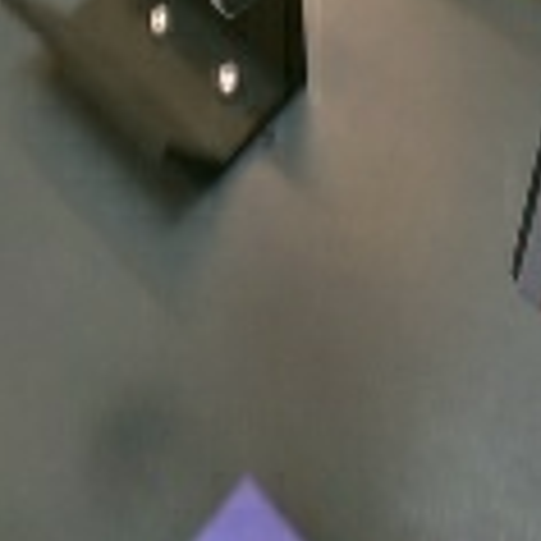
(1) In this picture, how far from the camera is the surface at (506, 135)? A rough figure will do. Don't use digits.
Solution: thirty-three centimetres
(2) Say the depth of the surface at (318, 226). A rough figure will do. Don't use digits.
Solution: thirty-two centimetres
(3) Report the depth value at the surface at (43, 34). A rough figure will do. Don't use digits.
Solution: thirty-four centimetres
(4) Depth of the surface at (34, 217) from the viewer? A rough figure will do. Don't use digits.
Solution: thirty-four centimetres
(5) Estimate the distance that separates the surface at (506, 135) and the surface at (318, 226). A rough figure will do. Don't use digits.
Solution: ten centimetres
